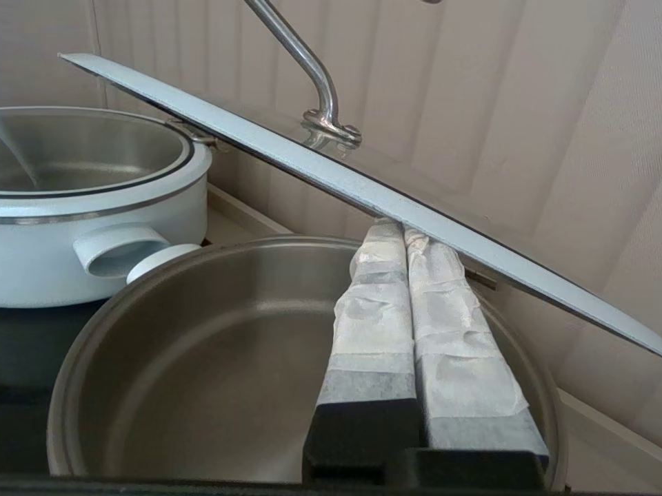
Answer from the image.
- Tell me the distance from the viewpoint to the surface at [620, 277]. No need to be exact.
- 36 cm
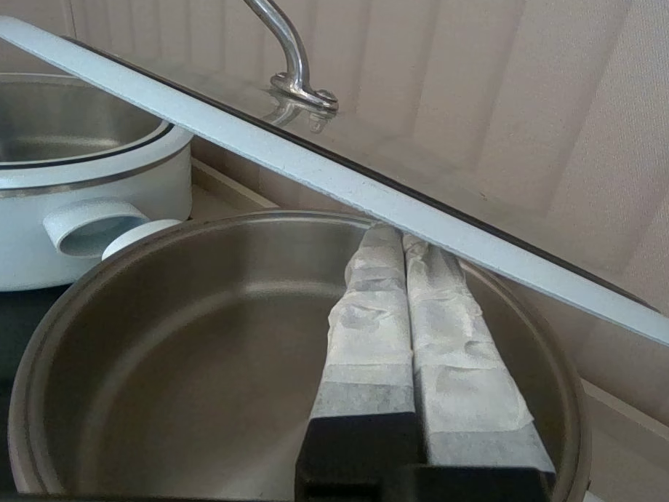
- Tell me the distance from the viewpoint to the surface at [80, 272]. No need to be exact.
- 46 cm
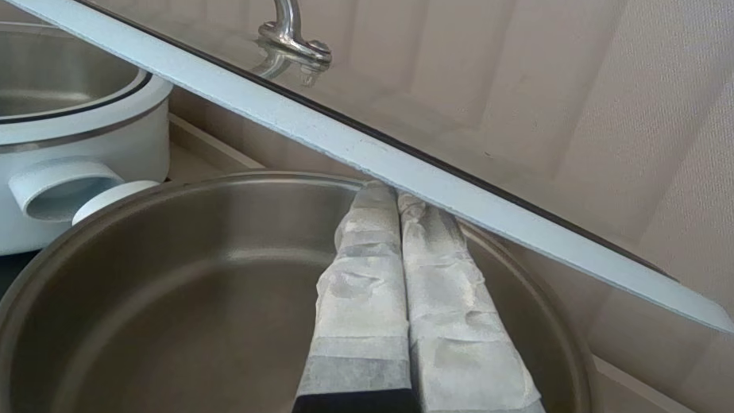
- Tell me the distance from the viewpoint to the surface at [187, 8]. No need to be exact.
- 61 cm
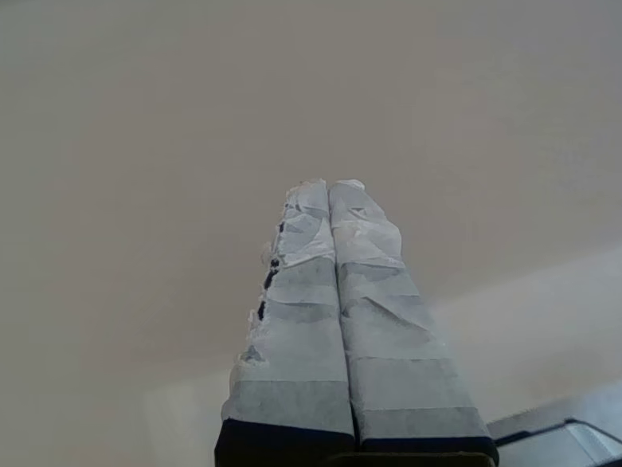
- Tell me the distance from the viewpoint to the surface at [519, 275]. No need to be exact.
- 22 cm
